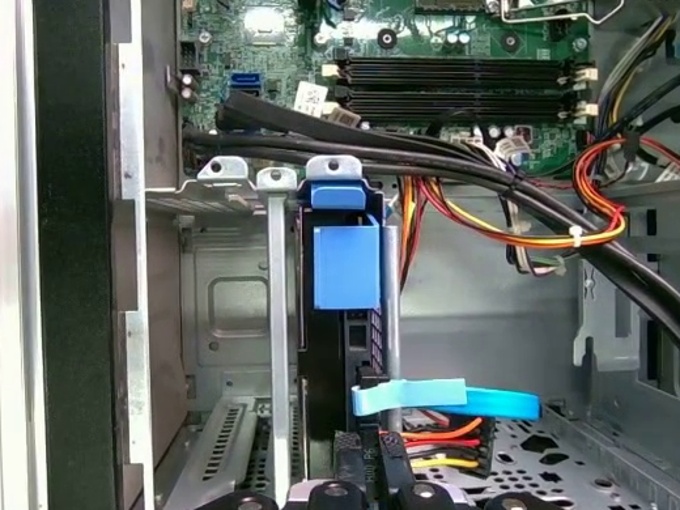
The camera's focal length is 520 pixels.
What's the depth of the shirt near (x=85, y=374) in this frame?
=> I can't spot any shirt.
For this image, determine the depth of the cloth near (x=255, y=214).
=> I can't tell, because I don't see any cloth.
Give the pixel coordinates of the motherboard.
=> (x=443, y=47)
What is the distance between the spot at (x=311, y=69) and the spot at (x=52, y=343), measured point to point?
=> approx. 21.5 cm
